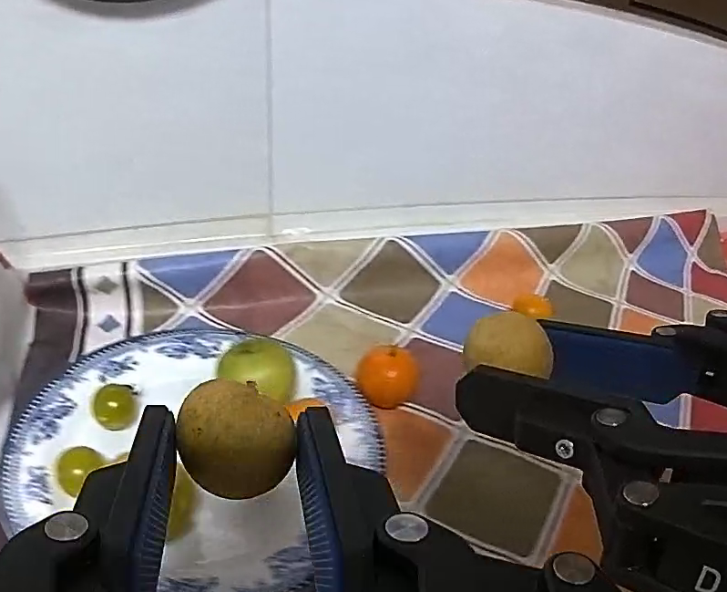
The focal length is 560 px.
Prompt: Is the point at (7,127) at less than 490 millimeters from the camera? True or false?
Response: True.

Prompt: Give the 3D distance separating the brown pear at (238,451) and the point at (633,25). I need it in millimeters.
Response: roughly 542 millimeters

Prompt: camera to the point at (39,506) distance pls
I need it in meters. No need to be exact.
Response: Approximately 0.24 meters.

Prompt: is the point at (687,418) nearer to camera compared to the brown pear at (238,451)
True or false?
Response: False.

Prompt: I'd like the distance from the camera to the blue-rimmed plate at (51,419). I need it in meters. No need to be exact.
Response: I'd estimate 0.30 meters.

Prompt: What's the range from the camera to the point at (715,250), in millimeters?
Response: Depth: 586 millimeters.

